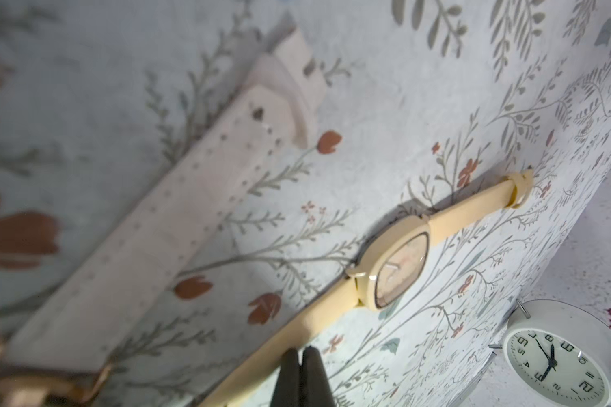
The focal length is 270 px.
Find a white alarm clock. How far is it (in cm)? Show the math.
Pixel: (563, 349)
Endpoints: (543, 396), (585, 311)
Size in pixels = sqrt((585 - 543)**2 + (396 - 311)**2) = 95 px
Physical size ~ 12.3 cm
Distance from the camera = focal length * physical size / size in pixels = 270 * 12.3 / 95 = 35.0 cm
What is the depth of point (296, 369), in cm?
7.8
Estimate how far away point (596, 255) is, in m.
0.401
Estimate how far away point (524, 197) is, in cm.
15.9
